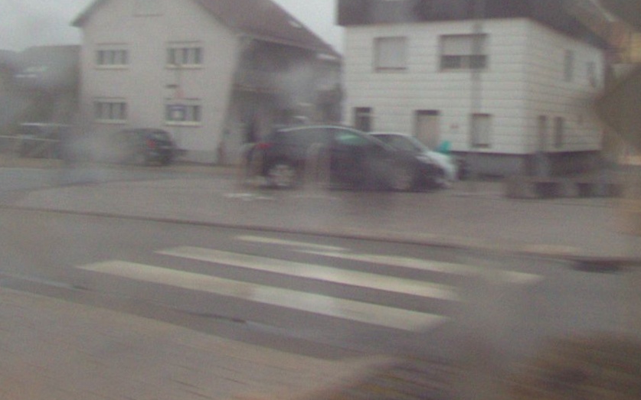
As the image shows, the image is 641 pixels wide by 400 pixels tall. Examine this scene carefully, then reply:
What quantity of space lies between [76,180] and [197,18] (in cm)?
2145

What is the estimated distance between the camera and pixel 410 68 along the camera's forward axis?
32198 mm

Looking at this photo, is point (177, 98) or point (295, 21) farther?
point (295, 21)

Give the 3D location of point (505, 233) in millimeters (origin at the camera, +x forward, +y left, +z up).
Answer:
(9877, -2389, -414)

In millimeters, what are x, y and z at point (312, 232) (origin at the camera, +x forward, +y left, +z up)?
(10049, 103, -396)

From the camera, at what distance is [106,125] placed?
40408mm

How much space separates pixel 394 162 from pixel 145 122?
82.0ft

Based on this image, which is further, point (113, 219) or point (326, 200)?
point (326, 200)

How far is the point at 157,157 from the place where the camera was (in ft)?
111

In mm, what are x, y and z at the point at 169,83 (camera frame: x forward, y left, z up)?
(38246, 7551, 5666)

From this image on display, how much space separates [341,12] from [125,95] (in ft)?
42.0

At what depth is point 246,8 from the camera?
4132cm

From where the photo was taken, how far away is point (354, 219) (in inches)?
441

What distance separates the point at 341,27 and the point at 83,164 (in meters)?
13.4

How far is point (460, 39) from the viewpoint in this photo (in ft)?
102

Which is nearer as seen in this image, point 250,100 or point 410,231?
point 410,231

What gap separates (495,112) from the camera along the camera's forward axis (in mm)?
30299

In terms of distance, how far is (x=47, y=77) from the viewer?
58191mm

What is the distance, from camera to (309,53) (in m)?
44.1

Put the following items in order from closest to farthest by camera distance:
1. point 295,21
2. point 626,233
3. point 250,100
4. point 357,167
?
point 626,233 → point 357,167 → point 250,100 → point 295,21

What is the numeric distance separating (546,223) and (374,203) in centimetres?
348

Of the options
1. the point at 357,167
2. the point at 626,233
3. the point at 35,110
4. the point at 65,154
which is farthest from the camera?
the point at 35,110

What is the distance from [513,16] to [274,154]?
1679cm
